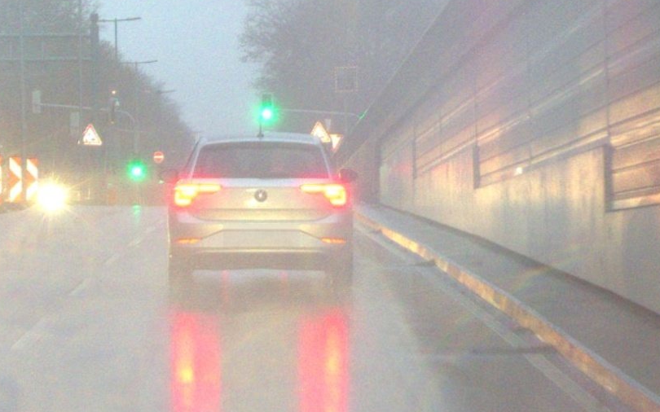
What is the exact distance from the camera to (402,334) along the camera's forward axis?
24.4 metres

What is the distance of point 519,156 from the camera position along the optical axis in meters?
31.1

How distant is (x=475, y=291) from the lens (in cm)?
2458

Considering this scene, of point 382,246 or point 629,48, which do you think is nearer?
point 629,48

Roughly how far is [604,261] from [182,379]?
411cm

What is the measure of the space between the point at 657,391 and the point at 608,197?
7.70 m

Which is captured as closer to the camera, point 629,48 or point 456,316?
point 629,48

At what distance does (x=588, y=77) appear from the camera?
23861 millimetres

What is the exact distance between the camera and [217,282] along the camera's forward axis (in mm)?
24509

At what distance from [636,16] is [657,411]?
265 inches

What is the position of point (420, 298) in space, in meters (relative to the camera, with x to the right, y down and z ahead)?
(0.79, 0.79, 24.19)

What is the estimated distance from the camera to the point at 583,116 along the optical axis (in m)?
24.7

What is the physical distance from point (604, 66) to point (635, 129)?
82.7 inches

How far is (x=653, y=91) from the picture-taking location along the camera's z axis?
64.8 ft

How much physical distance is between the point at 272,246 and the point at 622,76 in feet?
13.2

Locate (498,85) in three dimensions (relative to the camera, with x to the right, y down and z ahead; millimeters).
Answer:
(2016, -1432, 33531)

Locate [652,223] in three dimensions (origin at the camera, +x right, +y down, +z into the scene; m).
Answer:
(2.27, 0.12, 19.68)

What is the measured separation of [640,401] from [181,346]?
10015mm

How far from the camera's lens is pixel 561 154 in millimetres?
26407

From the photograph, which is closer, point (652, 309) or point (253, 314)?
point (652, 309)

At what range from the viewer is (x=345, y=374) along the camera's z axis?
24.5 meters
